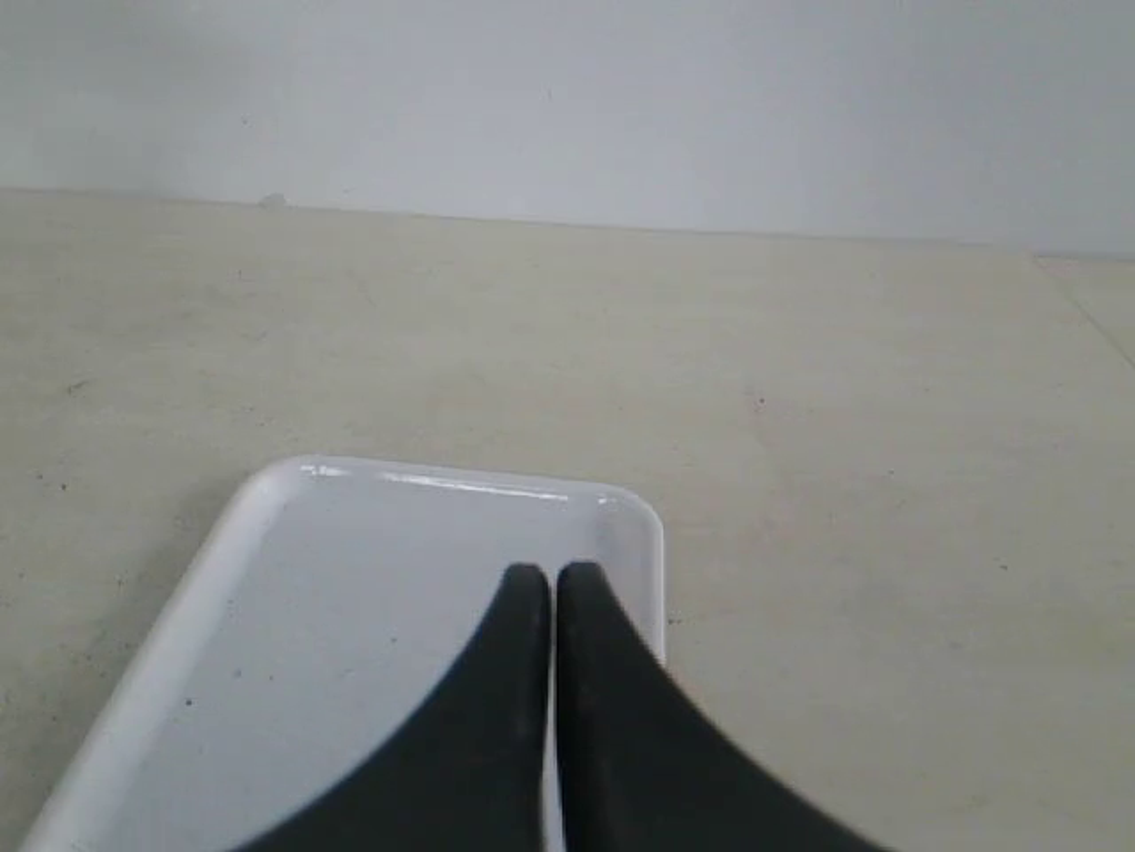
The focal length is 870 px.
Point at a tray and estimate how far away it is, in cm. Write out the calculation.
Location: (341, 581)
Edges: (92, 727), (625, 490)
Size in pixels = √((625 − 92)² + (727 − 490)²) = 583 px
Real size ≈ 23.0 cm
Distance from the camera = focal length × real size / size in pixels = 870 × 23.0 / 583 = 34.3 cm
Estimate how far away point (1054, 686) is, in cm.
34.5
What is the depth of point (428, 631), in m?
0.351
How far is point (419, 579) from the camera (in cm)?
37.2
